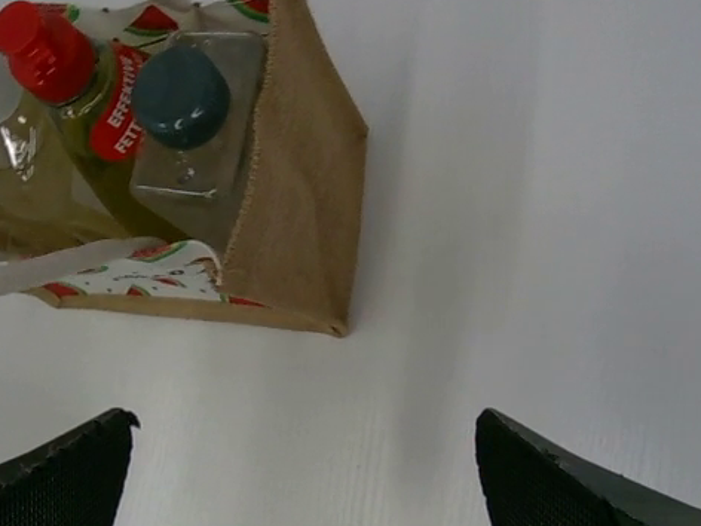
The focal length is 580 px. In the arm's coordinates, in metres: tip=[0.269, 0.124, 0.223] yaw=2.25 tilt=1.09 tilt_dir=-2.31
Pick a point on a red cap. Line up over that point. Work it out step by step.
Red cap: at (49, 52)
Where the gripper would land: (400, 440)
Error right in the picture ≈ -0.093 m
Error up in the picture ≈ 0.127 m
Picture right, in the arm's axes = (cos(yaw), sin(yaw)) = (cos(2.25), sin(2.25)) = (-0.628, 0.778)
Picture up, in the arm's axes = (-sin(yaw), cos(yaw)) = (-0.778, -0.628)
Move = error right × picture right + error up × picture up = -0.093 × (-0.628, 0.778) + 0.127 × (-0.778, -0.628) = (-0.040, -0.152) m
New position = tip + move = (0.269, 0.124) + (-0.040, -0.152) = (0.229, -0.028) m
Distance to move = √((-0.040)² + (-0.152)²) = 0.157 m
Lined up before the move (within 0.02 m)? 0.157 ≥ 0.02, so no
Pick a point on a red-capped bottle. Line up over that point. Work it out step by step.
Red-capped bottle: at (85, 78)
Where the gripper would land: (400, 440)
Error right in the picture ≈ -0.091 m
Error up in the picture ≈ 0.129 m
Picture right, in the arm's axes = (cos(yaw), sin(yaw)) = (cos(2.25), sin(2.25)) = (-0.628, 0.778)
Picture up, in the arm's axes = (-sin(yaw), cos(yaw)) = (-0.778, -0.628)
Move = error right × picture right + error up × picture up = -0.091 × (-0.628, 0.778) + 0.129 × (-0.778, -0.628) = (-0.043, -0.152) m
New position = tip + move = (0.269, 0.124) + (-0.043, -0.152) = (0.226, -0.028) m
Distance to move = √((-0.043)² + (-0.152)²) = 0.158 m
Lined up before the move (within 0.02 m)? 0.158 ≥ 0.02, so no
